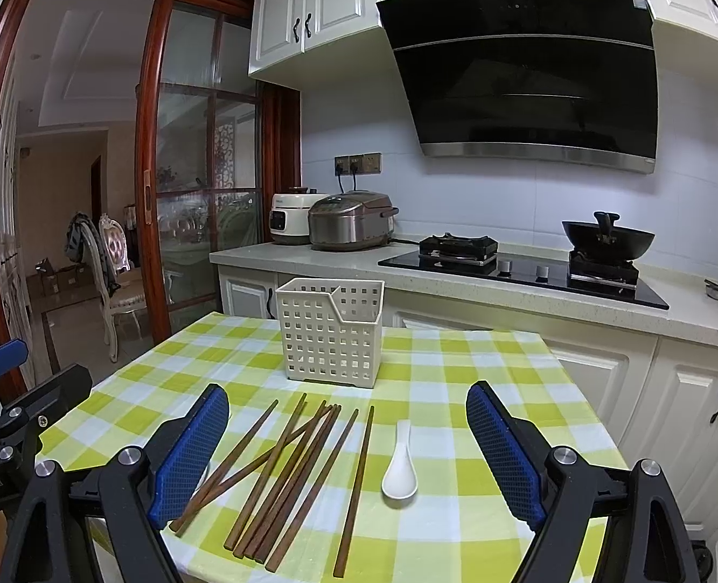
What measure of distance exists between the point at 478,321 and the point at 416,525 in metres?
0.567

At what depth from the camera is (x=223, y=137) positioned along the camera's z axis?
141.3 centimetres

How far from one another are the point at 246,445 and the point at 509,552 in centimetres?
31.1

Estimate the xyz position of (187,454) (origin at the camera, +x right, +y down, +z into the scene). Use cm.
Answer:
(-5.0, 4.7, 7.9)

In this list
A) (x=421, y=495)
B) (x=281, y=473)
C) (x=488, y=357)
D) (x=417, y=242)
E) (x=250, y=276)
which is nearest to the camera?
(x=421, y=495)

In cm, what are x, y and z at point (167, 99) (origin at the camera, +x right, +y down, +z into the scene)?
(-82.8, -84.9, 110.0)

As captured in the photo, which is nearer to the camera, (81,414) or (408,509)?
(408,509)

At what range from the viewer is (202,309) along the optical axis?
4.843 ft

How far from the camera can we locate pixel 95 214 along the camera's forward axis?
13.341ft

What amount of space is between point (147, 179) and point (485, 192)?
1348mm

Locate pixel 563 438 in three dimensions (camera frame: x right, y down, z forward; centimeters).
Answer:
(26.5, 18.7, 34.0)

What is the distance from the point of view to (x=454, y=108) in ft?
3.325

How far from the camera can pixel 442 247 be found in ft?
3.257

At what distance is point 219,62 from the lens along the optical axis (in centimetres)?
125.8

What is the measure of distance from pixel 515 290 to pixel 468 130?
2.269ft

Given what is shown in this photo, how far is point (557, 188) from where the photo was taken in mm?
1037

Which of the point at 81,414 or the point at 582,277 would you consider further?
the point at 582,277

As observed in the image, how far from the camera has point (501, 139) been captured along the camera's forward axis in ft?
3.315

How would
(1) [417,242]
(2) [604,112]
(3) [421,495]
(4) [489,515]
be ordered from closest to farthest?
(4) [489,515] → (3) [421,495] → (2) [604,112] → (1) [417,242]

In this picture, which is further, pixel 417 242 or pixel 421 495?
pixel 417 242

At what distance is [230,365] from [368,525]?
390 millimetres

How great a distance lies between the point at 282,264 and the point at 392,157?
2.366ft

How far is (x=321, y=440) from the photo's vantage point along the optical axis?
36.7 centimetres
